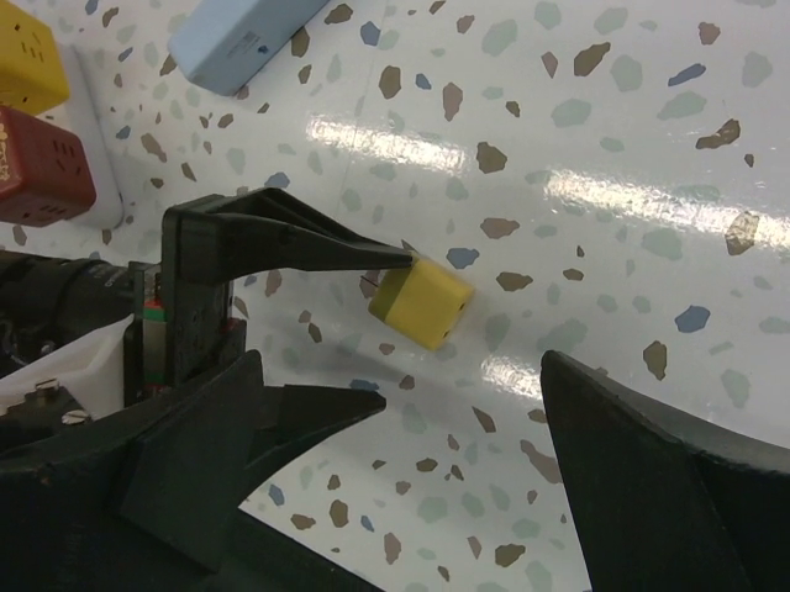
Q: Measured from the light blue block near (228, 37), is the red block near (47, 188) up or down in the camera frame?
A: down
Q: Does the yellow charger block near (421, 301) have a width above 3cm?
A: yes
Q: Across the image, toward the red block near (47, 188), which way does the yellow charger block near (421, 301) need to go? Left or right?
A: left
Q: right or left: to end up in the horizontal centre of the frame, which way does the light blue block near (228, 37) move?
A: right
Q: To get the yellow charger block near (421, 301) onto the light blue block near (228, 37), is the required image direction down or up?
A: up
